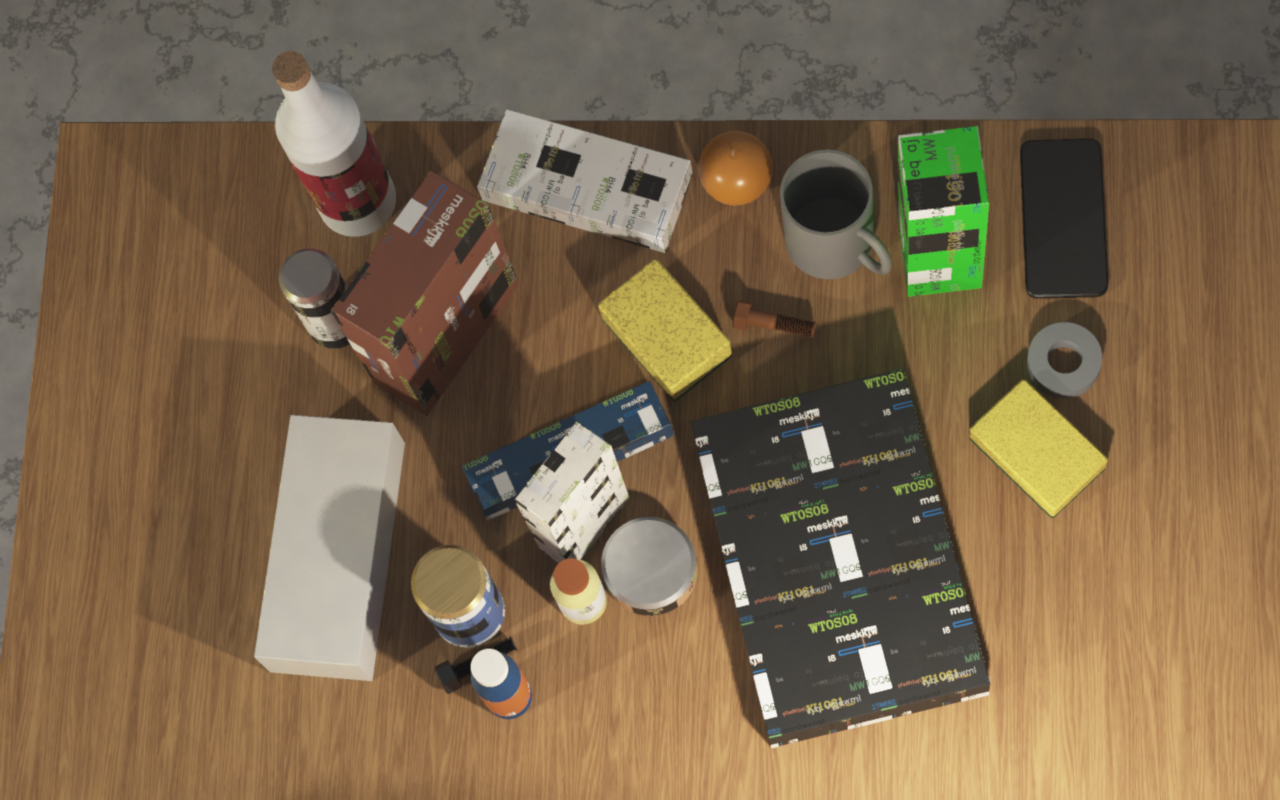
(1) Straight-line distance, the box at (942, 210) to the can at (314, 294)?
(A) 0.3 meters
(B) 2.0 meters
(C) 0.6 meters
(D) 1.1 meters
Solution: C
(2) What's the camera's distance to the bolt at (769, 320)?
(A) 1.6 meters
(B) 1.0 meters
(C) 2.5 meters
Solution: C
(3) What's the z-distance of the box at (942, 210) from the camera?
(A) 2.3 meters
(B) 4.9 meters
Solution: A
